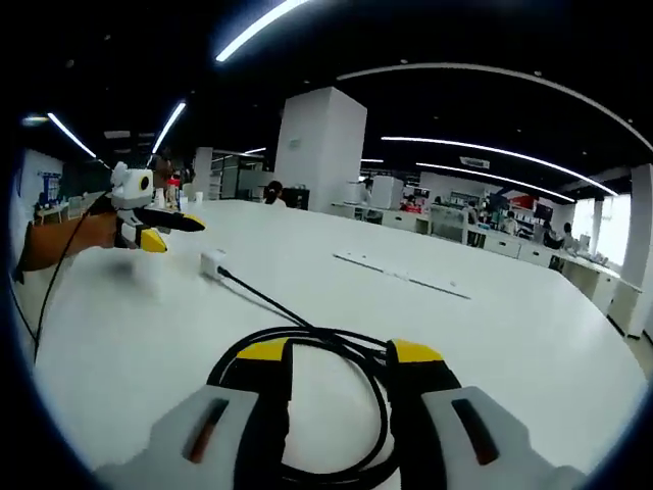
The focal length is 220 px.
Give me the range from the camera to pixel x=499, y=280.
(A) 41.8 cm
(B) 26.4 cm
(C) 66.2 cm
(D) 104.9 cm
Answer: A
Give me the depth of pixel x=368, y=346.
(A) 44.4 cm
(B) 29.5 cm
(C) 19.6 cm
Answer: C
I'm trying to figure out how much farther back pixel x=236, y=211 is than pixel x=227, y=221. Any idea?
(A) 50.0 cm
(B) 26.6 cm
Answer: B
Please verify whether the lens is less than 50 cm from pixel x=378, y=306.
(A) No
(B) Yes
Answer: B
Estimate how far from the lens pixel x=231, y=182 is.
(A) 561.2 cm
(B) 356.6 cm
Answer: A
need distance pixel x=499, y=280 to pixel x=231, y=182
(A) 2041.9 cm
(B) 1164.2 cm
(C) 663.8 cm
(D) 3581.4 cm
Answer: C
